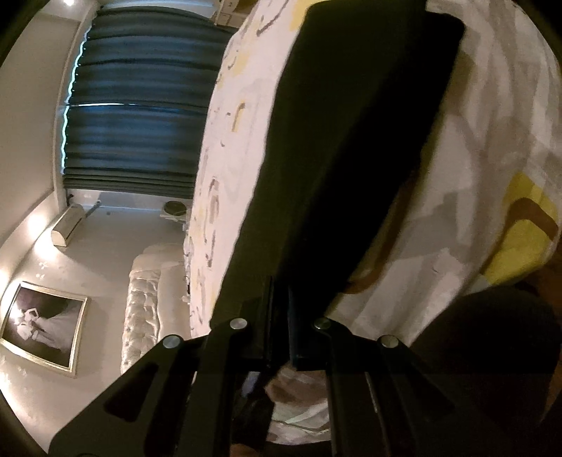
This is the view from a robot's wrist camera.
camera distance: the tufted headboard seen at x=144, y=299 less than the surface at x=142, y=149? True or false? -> True
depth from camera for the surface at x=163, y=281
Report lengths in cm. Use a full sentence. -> The range from the camera to the surface at x=163, y=281 is 157.4 centimetres.
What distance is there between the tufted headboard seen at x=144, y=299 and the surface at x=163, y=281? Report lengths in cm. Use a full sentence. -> The estimated distance from the surface at x=163, y=281 to the tufted headboard seen at x=144, y=299 is 23.4 centimetres.
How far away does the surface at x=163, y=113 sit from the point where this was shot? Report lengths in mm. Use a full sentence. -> From where the picture was taken, the surface at x=163, y=113 is about 2338 millimetres away.
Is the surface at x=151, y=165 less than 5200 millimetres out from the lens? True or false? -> True
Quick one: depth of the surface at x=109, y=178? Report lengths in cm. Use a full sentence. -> The camera is separated from the surface at x=109, y=178 by 243.5 centimetres.
